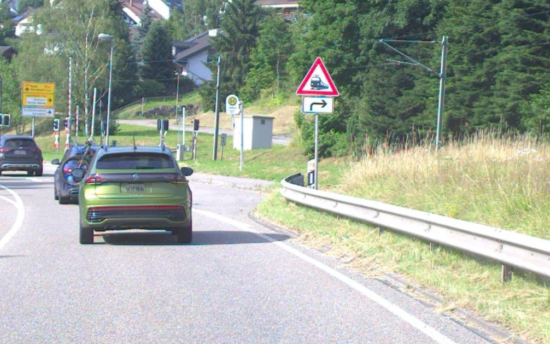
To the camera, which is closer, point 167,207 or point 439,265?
point 439,265

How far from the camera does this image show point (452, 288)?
1856 cm

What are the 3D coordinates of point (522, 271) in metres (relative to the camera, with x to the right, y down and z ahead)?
(2.31, 0.92, 17.52)

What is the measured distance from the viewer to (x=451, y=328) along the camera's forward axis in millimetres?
15608

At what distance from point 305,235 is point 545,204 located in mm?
5887

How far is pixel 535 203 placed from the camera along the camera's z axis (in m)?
25.1

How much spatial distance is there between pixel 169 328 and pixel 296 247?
452 inches

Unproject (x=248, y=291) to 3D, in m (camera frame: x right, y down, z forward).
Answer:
(-0.27, 1.21, 19.04)

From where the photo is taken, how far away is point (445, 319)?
16.3m

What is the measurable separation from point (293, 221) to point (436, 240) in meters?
10.6

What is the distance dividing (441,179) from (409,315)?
16.2m

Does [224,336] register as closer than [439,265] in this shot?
Yes

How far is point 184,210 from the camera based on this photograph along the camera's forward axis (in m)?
27.1

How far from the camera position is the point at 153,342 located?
1430cm

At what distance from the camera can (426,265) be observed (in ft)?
67.7

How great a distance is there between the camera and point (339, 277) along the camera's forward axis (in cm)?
2116

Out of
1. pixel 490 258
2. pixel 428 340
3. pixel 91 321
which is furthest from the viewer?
pixel 490 258

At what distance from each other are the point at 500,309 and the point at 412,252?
6160mm

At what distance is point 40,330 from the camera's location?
15.3 m

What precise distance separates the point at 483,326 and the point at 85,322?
335 cm

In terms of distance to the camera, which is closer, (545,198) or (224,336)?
(224,336)

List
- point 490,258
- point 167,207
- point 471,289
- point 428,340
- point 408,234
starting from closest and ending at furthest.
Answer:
point 428,340 < point 471,289 < point 490,258 < point 408,234 < point 167,207

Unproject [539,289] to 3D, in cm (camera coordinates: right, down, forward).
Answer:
(233, 102, 1650)
